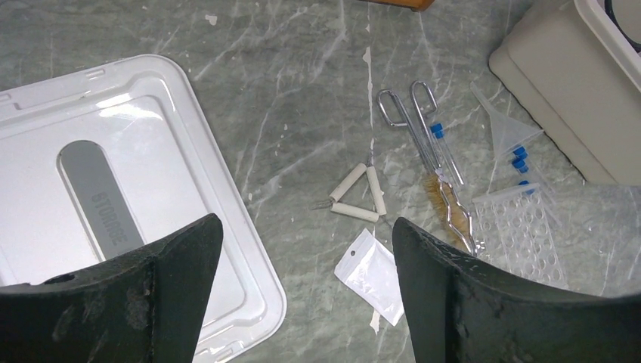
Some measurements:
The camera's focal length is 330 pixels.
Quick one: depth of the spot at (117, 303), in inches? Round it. 3 in from the camera.
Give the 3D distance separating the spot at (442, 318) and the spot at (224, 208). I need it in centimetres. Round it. Around 25 cm, point to point.
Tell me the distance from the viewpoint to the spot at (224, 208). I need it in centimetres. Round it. 31 cm or so.
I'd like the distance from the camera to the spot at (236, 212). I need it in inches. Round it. The depth is 12 in.
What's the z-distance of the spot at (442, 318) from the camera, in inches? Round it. Somewhere near 3 in.
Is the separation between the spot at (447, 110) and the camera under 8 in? No.
